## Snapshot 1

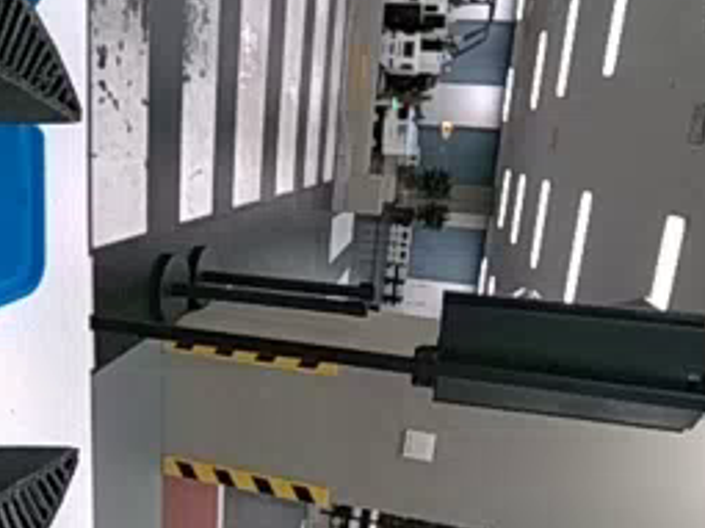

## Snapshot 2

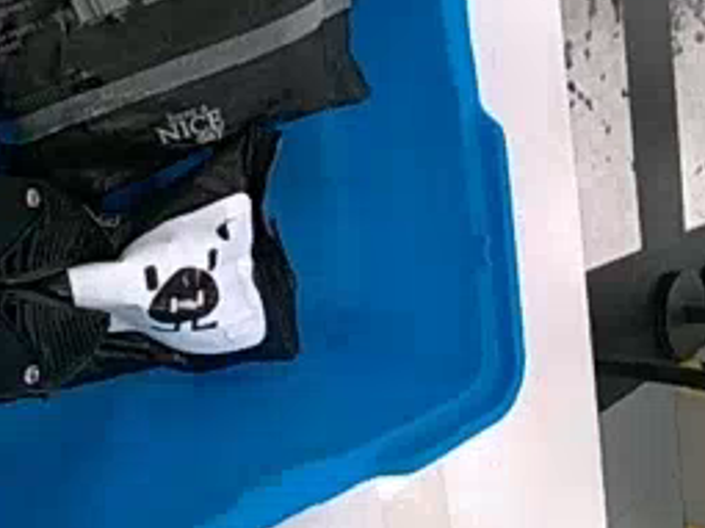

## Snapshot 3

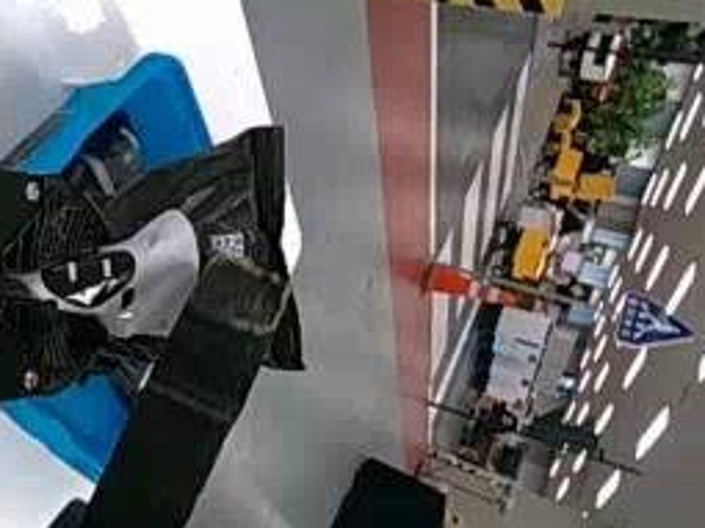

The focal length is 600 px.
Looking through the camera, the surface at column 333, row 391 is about 3.65 metres away.
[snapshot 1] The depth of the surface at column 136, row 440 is 2.43 metres.
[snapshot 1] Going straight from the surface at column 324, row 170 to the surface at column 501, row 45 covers 6.84 metres.
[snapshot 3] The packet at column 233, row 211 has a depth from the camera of 0.26 metres.
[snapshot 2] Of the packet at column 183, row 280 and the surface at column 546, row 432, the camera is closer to the packet at column 183, row 280.
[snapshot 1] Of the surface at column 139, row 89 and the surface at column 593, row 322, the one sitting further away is the surface at column 139, row 89.
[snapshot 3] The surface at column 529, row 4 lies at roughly 2.36 metres from the camera.
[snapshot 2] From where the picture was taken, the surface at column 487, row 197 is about 0.24 metres away.
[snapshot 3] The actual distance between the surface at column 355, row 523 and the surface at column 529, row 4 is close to 3.56 metres.
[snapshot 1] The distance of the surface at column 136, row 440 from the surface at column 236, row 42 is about 2.05 metres.
